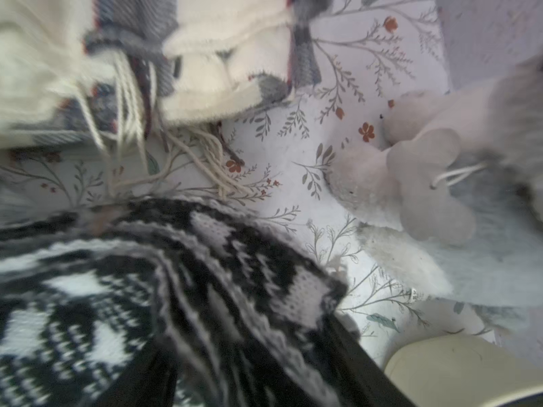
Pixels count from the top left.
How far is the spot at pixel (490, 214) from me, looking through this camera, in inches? around 4 inches
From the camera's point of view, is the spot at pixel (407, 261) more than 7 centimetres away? yes
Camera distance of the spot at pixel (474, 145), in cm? around 11 centimetres
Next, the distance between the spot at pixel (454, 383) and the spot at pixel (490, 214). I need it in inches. around 5 inches
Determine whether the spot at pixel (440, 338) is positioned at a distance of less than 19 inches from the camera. yes
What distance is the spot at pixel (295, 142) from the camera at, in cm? around 21 centimetres
